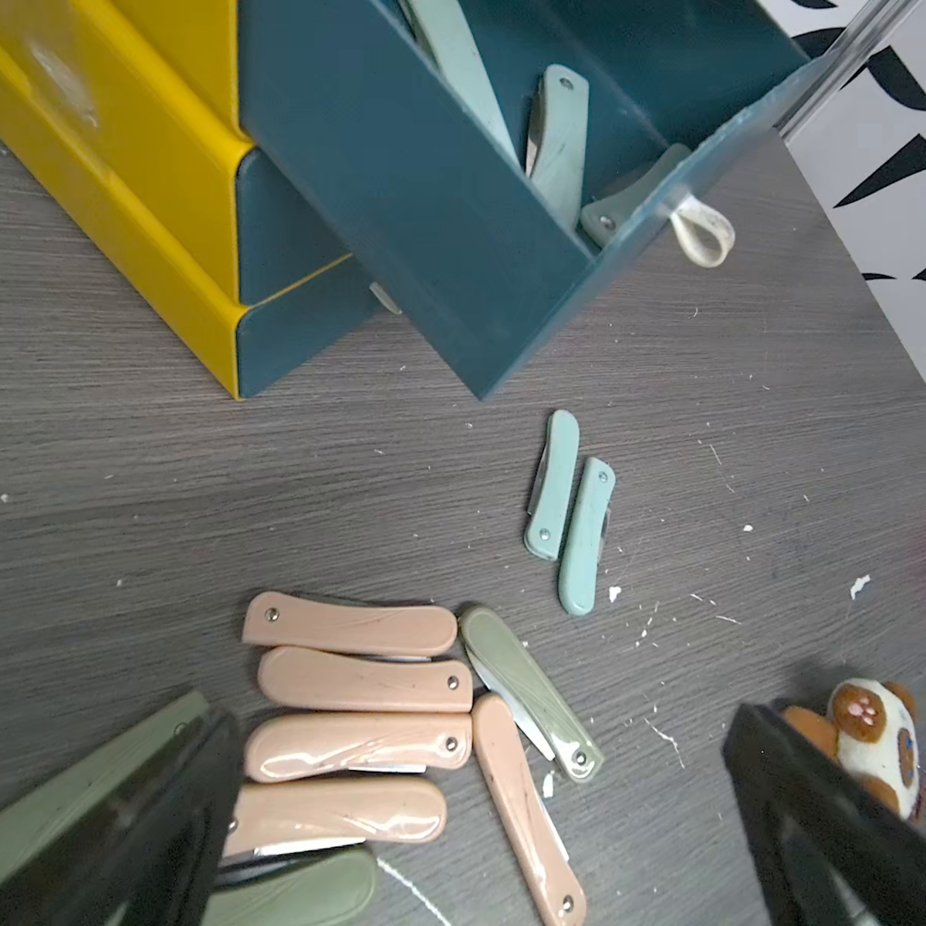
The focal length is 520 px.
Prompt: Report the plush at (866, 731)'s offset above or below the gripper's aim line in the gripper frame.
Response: It's 19.1 cm down.

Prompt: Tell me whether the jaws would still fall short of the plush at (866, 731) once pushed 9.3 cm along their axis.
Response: yes

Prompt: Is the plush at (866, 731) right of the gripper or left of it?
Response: Right, judging by the image.

